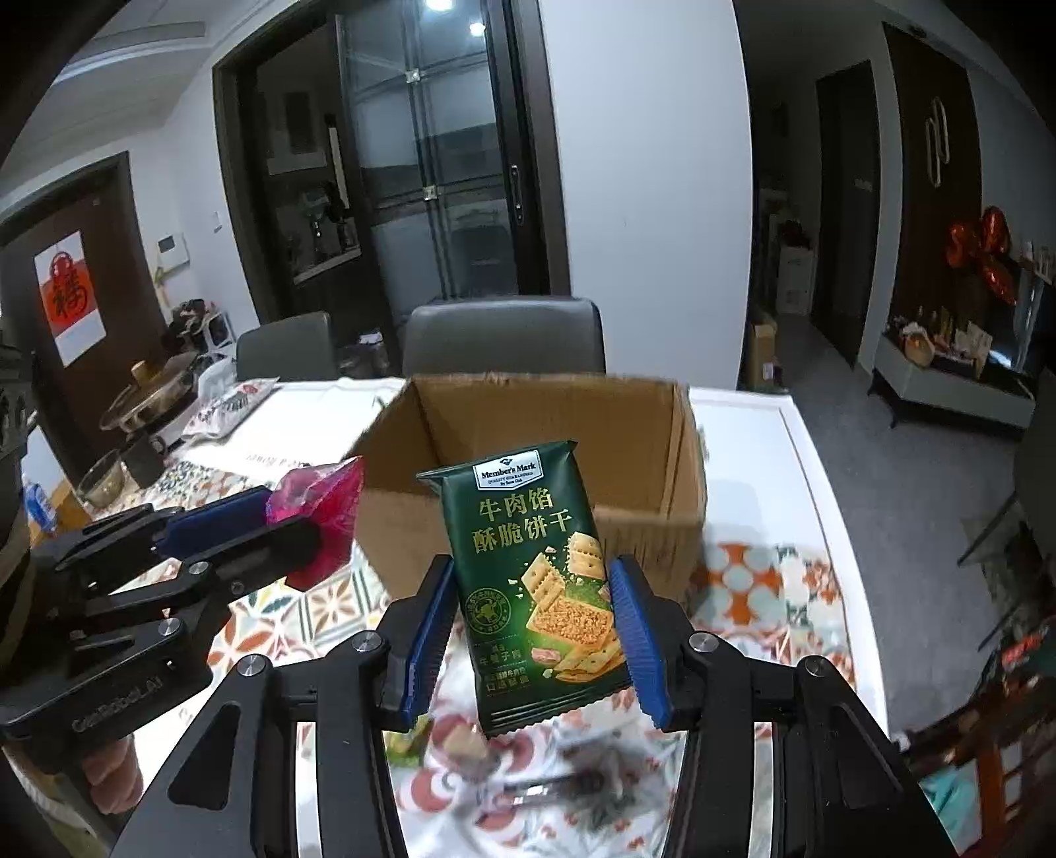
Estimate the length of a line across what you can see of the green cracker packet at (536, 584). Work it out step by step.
Real size ≈ 4.1 cm
Endpoints: (461, 603), (604, 567)
Size in the image = √((604 − 461)² + (603 − 567)²) = 147 px
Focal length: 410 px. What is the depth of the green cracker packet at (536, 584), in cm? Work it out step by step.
Depth = focal length × real size / size in the image = 410 × 4.1 / 147 = 11.4 cm
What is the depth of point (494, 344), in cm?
68.3
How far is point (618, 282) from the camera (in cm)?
122.5
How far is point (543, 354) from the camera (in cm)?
66.2
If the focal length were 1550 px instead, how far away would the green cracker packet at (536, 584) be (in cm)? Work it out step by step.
Depth = focal length × real size / size in the image = 1550 × 4.1 / 147 = 43.2 cm
